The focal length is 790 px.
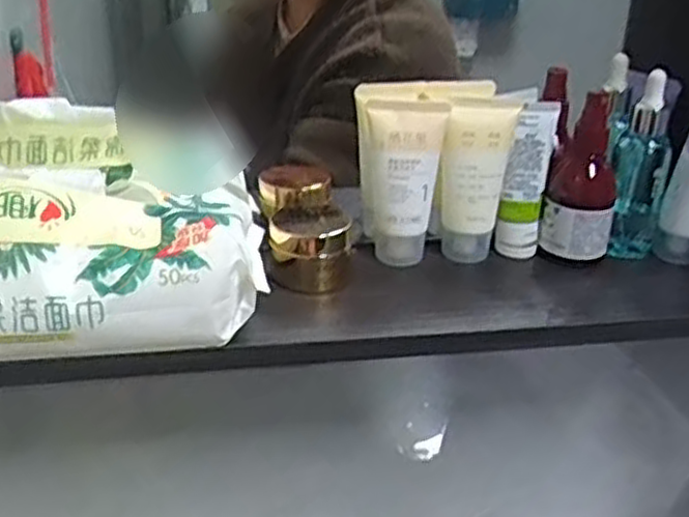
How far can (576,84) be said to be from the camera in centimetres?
187.1

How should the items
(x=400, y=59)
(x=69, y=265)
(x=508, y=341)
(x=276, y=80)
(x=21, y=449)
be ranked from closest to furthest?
1. (x=69, y=265)
2. (x=508, y=341)
3. (x=21, y=449)
4. (x=400, y=59)
5. (x=276, y=80)

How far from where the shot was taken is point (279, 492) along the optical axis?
687 millimetres

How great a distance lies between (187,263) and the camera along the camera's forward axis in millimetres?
405

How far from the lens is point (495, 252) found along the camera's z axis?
54.5cm

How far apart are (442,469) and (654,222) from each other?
0.33 meters

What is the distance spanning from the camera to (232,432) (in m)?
0.67

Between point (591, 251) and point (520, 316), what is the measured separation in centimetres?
8.8

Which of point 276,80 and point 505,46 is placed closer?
point 276,80

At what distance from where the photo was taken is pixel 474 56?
253.4 cm

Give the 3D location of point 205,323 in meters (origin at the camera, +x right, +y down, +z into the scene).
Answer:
(-0.072, 0.034, 0.412)

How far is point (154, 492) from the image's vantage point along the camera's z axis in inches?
26.61

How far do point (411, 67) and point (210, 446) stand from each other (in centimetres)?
48.3

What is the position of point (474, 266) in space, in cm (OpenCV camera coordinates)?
(8.8, 0.6, 53.5)

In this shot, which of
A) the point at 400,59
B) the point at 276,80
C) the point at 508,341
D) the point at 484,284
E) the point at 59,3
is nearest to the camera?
the point at 508,341

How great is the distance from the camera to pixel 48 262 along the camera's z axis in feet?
1.30

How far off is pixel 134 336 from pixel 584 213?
0.29 meters

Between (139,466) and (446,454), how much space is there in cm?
28.7

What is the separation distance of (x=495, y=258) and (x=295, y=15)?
607mm

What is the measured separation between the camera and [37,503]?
655 mm

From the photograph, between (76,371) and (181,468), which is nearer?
(76,371)

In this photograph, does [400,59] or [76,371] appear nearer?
[76,371]

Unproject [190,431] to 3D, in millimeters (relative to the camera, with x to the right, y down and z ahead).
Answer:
(-131, 147, 670)
